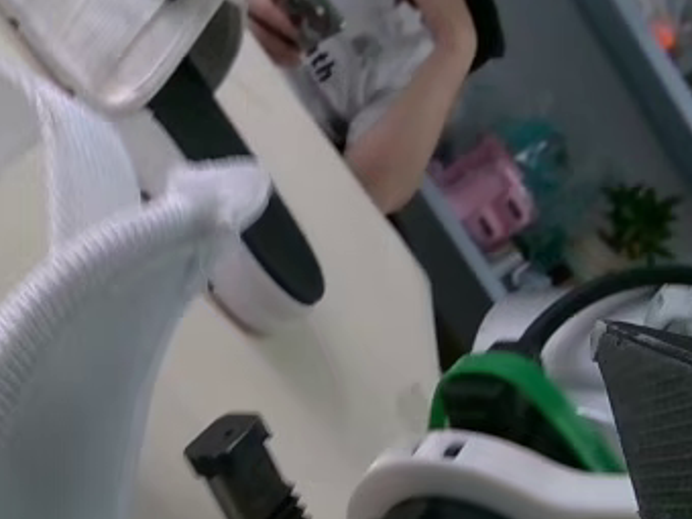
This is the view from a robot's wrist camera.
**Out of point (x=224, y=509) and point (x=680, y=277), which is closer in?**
point (x=224, y=509)

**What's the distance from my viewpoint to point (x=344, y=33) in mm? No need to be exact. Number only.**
1018

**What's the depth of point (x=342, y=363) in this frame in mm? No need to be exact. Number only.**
414

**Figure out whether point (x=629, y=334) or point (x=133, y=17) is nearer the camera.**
point (x=629, y=334)

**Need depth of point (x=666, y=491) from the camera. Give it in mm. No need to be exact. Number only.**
90

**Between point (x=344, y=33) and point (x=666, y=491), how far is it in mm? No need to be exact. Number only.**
979

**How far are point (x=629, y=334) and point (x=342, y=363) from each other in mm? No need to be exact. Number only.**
318

